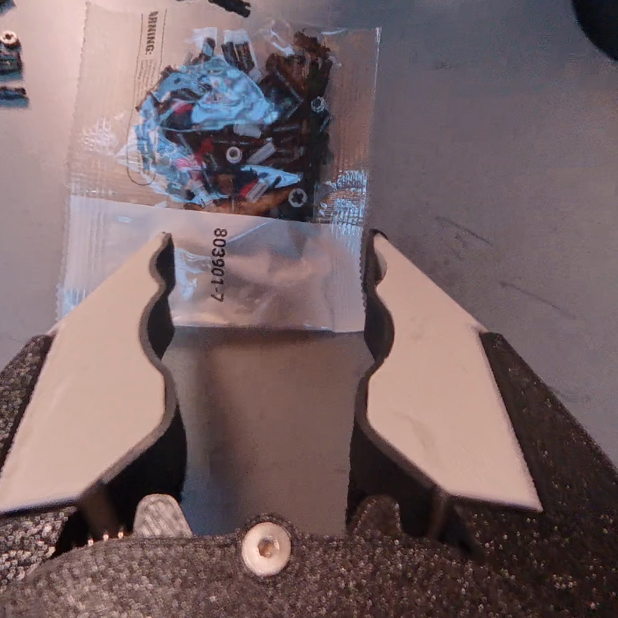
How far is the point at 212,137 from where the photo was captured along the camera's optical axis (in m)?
0.163

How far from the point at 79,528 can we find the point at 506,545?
0.193 ft

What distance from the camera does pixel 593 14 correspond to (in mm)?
246

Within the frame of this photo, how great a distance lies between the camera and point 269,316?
0.560ft

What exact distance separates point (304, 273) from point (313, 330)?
0.078 feet

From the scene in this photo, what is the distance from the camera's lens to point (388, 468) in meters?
0.073

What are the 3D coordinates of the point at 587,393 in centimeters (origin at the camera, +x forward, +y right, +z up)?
(19.2, 11.7, -3.5)

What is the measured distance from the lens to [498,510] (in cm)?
6.5

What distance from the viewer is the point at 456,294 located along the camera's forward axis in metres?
0.193

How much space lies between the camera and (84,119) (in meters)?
0.179

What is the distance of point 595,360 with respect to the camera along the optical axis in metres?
0.197

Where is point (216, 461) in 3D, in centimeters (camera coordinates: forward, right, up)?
(15.5, -3.5, -5.5)

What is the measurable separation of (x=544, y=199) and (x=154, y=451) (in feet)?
0.714

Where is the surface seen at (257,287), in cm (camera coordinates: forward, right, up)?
(17.0, -2.2, 0.9)

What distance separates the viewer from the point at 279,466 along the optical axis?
0.523 ft

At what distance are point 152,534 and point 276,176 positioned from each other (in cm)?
14.1
